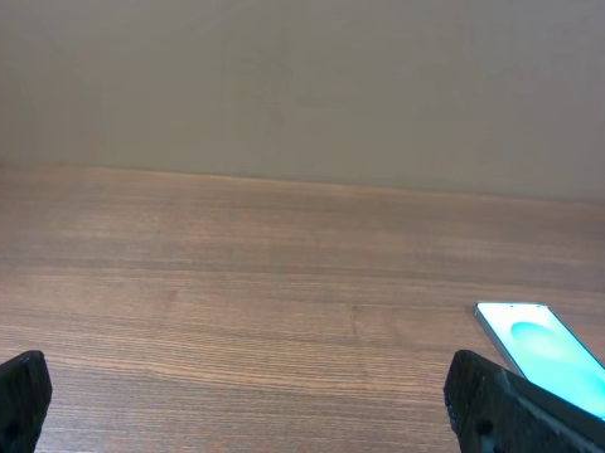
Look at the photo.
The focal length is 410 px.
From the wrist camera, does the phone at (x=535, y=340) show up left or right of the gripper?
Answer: Right, I think.
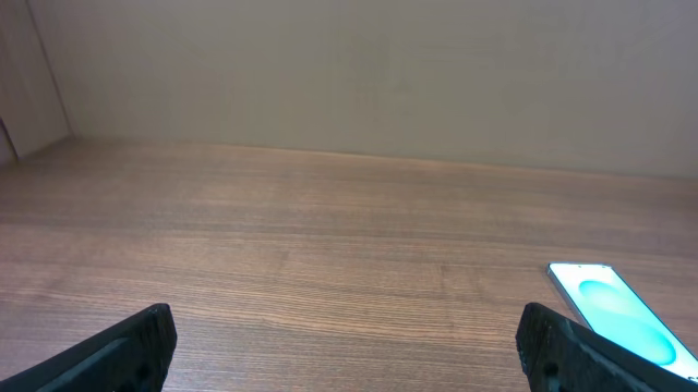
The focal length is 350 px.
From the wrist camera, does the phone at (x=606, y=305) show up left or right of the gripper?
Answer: Right, I think.
